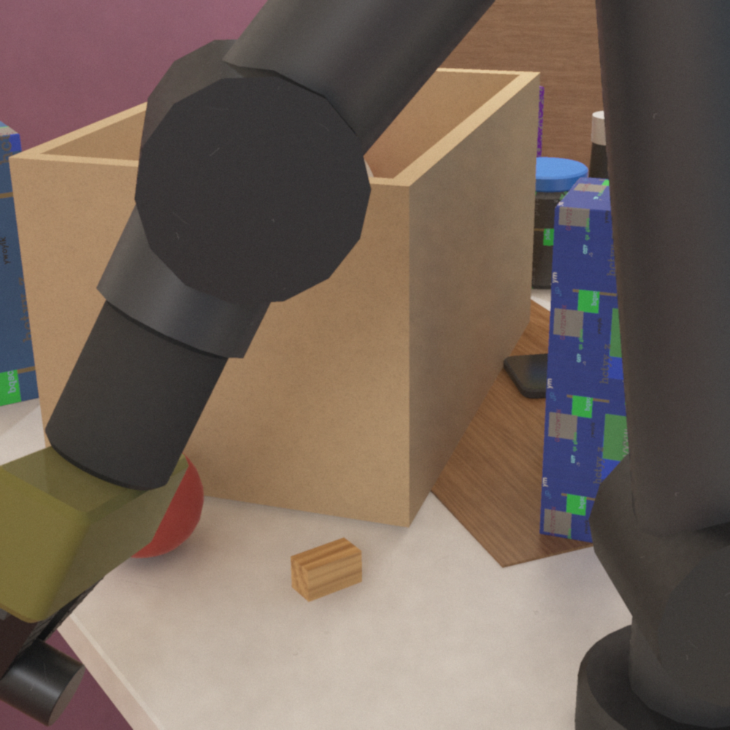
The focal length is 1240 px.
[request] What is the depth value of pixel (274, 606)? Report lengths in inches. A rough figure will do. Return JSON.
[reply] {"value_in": 28}
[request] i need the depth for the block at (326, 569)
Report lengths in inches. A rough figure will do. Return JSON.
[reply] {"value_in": 28}
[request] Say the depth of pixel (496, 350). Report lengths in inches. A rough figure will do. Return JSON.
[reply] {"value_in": 39}
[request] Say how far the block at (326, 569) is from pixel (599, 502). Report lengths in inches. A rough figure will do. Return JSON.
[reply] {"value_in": 7}
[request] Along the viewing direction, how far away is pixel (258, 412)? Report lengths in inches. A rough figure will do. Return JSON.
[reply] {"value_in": 31}
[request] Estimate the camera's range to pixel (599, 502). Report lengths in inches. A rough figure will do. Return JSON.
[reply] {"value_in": 23}
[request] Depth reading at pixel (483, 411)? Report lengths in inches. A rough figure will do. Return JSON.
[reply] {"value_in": 37}
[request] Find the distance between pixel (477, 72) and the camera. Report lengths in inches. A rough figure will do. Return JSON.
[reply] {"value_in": 41}
